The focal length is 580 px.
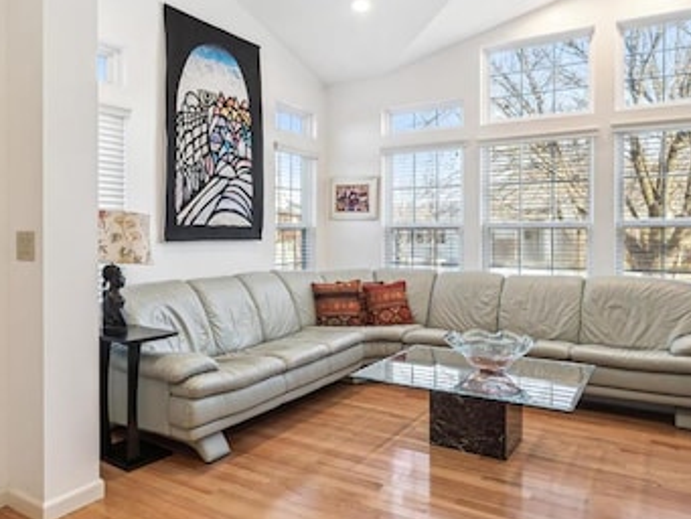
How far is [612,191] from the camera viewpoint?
5441mm

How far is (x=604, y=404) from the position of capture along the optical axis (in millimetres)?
4524

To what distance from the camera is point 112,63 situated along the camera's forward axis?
3.81 m

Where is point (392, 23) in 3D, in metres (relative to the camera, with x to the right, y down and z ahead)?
(0.38, -2.13, 5.33)

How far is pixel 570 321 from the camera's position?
508 cm

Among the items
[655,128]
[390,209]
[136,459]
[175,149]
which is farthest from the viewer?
[390,209]

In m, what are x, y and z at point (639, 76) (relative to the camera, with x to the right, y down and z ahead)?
(2.37, -1.54, 5.34)

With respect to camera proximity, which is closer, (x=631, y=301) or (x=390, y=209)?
(x=631, y=301)

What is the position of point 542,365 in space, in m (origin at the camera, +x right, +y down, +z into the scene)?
(1.16, 0.65, 3.91)

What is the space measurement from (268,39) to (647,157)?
3403mm

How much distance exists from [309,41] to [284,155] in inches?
43.7

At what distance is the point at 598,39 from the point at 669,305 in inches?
90.3

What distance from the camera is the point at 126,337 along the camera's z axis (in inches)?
115

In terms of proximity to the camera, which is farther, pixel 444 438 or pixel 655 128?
pixel 655 128

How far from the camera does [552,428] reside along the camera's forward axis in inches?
159

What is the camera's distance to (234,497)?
2699 millimetres

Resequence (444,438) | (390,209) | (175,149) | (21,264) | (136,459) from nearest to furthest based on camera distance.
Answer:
(21,264) → (136,459) → (444,438) → (175,149) → (390,209)

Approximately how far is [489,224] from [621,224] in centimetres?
106

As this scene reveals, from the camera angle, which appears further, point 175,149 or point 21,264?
point 175,149

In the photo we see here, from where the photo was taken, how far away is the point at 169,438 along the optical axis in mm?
3324

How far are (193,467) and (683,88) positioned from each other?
4.81 meters

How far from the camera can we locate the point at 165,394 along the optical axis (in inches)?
120

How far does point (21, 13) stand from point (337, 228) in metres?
4.45
